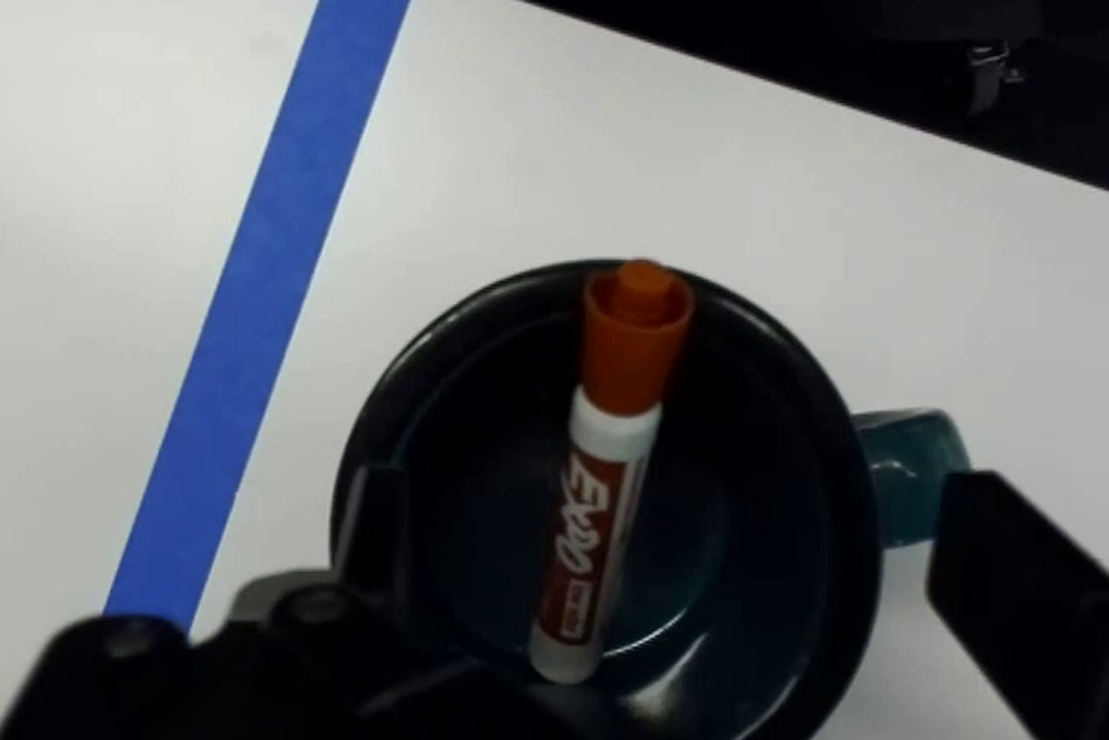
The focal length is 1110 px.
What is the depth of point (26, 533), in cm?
30.1
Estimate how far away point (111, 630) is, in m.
0.11
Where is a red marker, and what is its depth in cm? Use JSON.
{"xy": [640, 300], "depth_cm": 19.1}
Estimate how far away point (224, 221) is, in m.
0.30
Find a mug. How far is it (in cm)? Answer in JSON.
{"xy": [789, 481], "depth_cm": 22.7}
